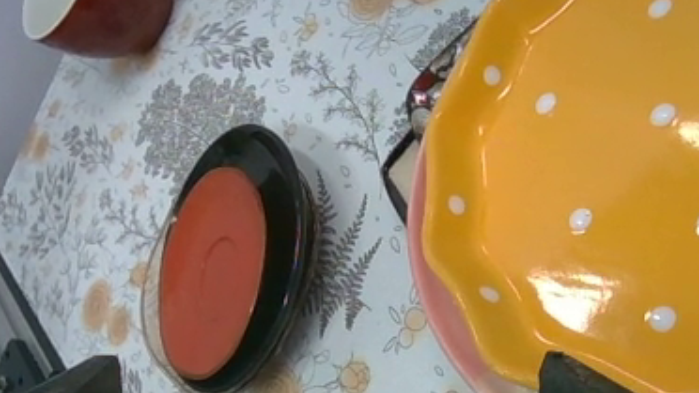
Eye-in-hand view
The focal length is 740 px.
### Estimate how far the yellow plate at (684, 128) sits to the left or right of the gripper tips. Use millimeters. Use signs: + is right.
107

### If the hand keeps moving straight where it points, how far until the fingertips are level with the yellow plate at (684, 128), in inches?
3.9

